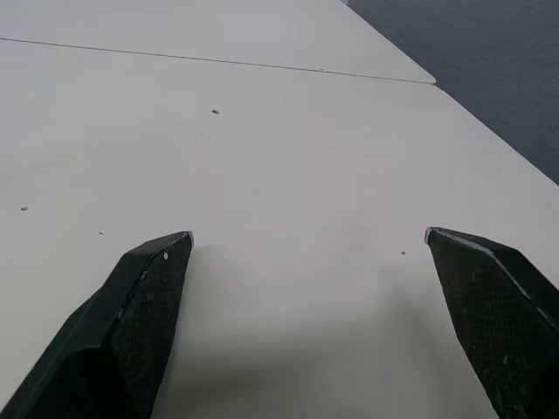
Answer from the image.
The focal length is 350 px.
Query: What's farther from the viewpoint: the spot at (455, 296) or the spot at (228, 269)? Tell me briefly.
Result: The farther one is the spot at (228, 269).
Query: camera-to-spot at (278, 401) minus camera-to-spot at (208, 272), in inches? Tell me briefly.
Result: About -0.8 inches.
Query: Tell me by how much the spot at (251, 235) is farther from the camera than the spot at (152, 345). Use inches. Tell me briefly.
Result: By about 1.9 inches.
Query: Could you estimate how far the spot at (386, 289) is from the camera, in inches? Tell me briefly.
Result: About 4.4 inches.
